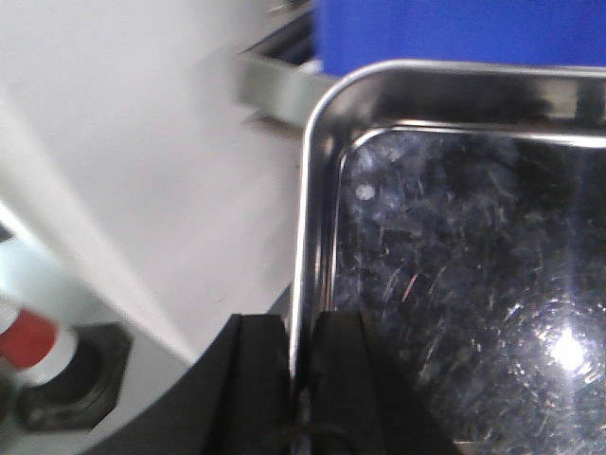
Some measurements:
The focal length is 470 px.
<question>What's the distance to pixel (527,256) from the camera position?</question>
<answer>It's 15.5 centimeters away.</answer>
<question>In this photo, does the silver tray at pixel (454,265) lie less than 30 centimeters from the point the shot was taken from?</question>
<answer>Yes</answer>
<question>Quick one: pixel (379,258) or pixel (385,407), which is farther out from the camera?</question>
<answer>Pixel (379,258) is the farther one.</answer>
<question>what depth is pixel (561,375) at</question>
<answer>Approximately 14.6 centimeters.</answer>
<question>Can you tell me whether pixel (578,287) or pixel (62,51) is closer to the camera?</question>
<answer>I'd say pixel (578,287).</answer>
<question>Guess how far pixel (377,191) is from the lens.</question>
<answer>Around 16.2 centimeters.</answer>
<question>How far off is pixel (62,51) from the silver tray at pixel (454,265)?</question>
<answer>The distance is about 51.7 centimeters.</answer>
